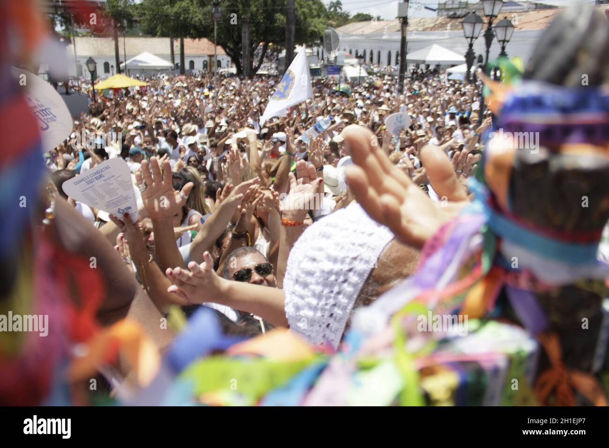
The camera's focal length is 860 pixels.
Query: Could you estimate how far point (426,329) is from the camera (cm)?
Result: 168.4cm from the camera.
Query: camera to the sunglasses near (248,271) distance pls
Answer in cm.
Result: The sunglasses near (248,271) sits about 281.9cm away.
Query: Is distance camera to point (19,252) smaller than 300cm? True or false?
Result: True
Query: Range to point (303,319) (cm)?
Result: Point (303,319) sits about 204.9cm away.
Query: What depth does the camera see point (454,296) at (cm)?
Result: It's 167.9cm away.
